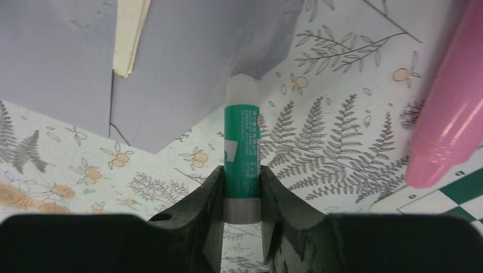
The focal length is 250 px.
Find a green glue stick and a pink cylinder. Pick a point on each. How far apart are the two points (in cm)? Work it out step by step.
Green glue stick: pixel (242, 211), depth ≈ 12.1 cm
Pink cylinder: pixel (446, 139), depth ≈ 13.4 cm
Offset in the image plane ≈ 11.8 cm
Depth offset = 13.4 - 12.1 = 1.3 cm
Straight-line distance = sqrt(offset in the image plane^2 + depth offset^2) = sqrt(11.8^2 + 1.3^2) = 11.9 cm
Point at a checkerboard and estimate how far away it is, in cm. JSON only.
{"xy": [457, 200], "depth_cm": 21.1}
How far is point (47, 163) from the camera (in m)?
0.194
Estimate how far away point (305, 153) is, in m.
0.181
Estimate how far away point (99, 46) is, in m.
0.133
